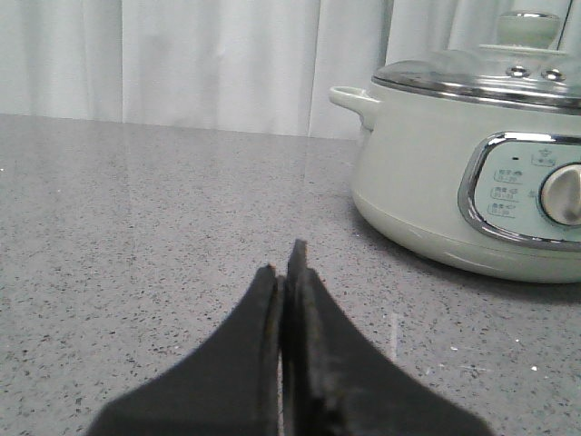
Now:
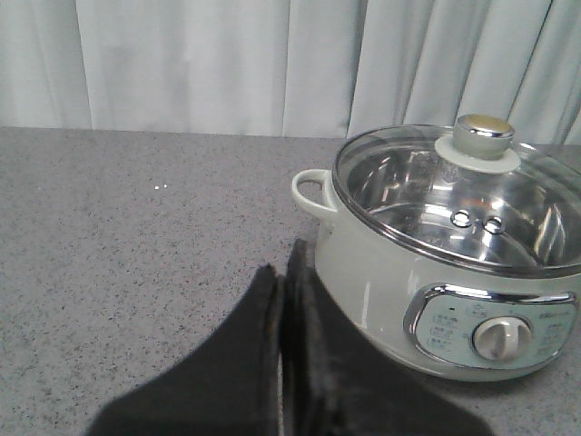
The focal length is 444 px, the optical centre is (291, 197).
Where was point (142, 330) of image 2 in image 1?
[167, 237]
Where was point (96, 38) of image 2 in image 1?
[137, 30]
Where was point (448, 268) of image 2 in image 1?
[510, 112]
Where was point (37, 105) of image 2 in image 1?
[73, 97]
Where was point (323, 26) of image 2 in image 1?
[351, 25]
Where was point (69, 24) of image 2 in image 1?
[113, 15]
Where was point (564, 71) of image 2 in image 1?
out of view
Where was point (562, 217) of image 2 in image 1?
out of view
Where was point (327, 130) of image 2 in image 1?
[352, 132]
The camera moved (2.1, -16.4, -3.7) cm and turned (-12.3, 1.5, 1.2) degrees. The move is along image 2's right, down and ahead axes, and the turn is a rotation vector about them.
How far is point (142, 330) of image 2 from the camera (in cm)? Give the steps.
In image 1: (167, 237)
Lens distortion: small
Without the rotation = (167, 237) rotated by (12.3, -1.5, -1.2) degrees = (154, 144)
Shift in y = 144 - 330 = -186 px
Pixels from centre = 144 - 197 = -53 px
Depth = (focal length × move down - pixels from centre × move ahead) / shift = (444 × (-16.4) - (-53) × (-3.7)) / (-186) = (-7281.6 - 196.1) / (-186) = -7477.7 / (-186) = 40.2 cm
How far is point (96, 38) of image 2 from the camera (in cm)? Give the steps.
In image 1: (137, 30)
Lens distortion: small
Without the rotation = (137, 30) rotated by (12.3, -1.5, -1.2) degrees = (100, -89)
Shift in y = -89 - 38 = -127 px
Pixels from centre = -89 - 197 = -286 px
Depth = (focal length × move down - pixels from centre × move ahead) / shift = (444 × (-16.4) - (-286) × (-3.7)) / (-127) = (-7281.6 - 1058.2) / (-127) = -8339.8 / (-127) = 65.7 cm
